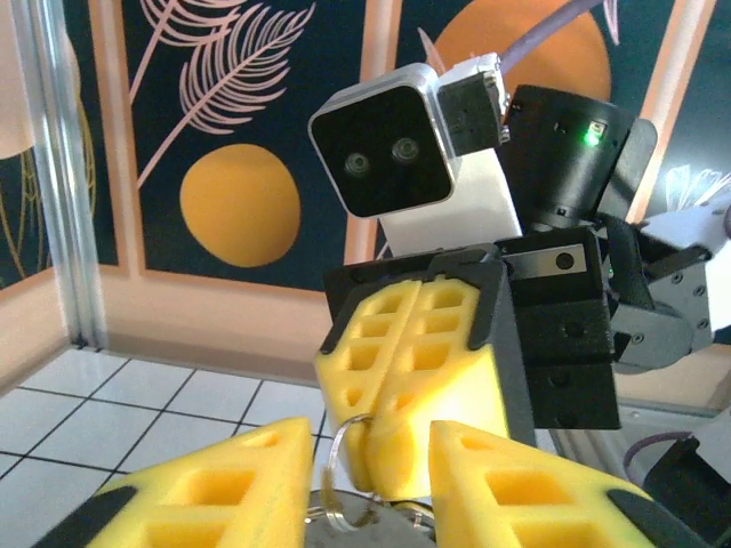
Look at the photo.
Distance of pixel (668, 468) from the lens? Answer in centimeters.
Depth: 37.3 centimeters.
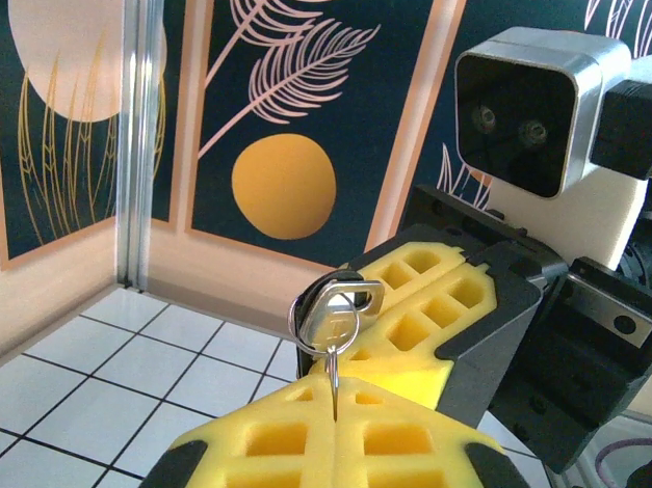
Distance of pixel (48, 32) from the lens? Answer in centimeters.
Depth: 48.4 centimeters.
